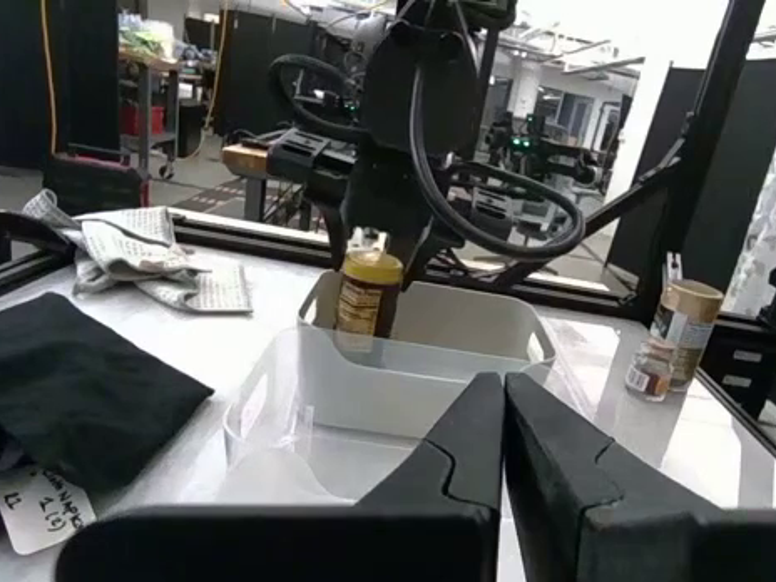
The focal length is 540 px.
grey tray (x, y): 423,313
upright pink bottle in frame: No
